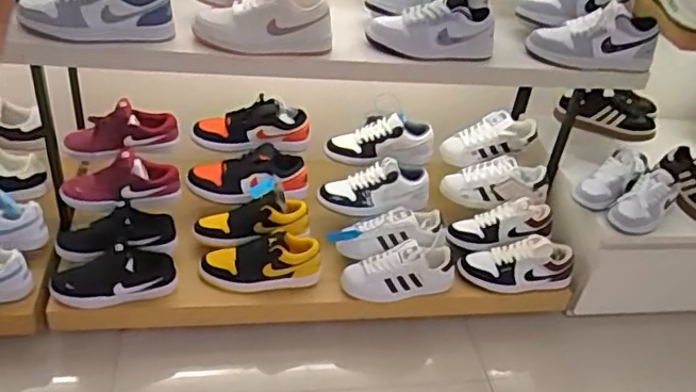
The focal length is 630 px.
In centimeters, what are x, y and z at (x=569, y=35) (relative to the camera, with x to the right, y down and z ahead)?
(42.2, -30.4, 119.1)

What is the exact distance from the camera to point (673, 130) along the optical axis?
5.410 feet

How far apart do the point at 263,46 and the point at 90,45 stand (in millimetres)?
289

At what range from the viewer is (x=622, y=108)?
1.576 metres

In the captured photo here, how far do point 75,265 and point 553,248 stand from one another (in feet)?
3.488

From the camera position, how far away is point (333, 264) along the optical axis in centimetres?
145.3

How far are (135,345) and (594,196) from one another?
108.8 centimetres

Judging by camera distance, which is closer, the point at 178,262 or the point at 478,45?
the point at 478,45

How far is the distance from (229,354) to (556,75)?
3.040 ft

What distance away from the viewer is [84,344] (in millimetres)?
1306

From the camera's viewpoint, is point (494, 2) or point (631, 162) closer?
point (494, 2)

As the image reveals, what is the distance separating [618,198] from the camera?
1.459 m

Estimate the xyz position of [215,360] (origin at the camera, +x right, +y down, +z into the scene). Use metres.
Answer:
(-0.299, 0.372, 1.431)

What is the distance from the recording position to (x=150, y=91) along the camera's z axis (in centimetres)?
152.7

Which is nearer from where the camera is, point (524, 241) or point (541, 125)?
point (524, 241)

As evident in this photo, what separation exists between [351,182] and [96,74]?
0.661 metres

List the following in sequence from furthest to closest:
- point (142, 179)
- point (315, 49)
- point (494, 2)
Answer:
point (142, 179) → point (494, 2) → point (315, 49)

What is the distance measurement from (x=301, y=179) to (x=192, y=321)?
40.5 cm

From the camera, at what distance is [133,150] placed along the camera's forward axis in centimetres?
144.2

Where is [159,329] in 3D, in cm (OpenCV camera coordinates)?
(-41.3, 29.2, 138.8)

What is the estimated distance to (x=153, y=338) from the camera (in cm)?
137.6

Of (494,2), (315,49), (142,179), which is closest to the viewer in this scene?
(315,49)

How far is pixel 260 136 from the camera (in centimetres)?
151.3
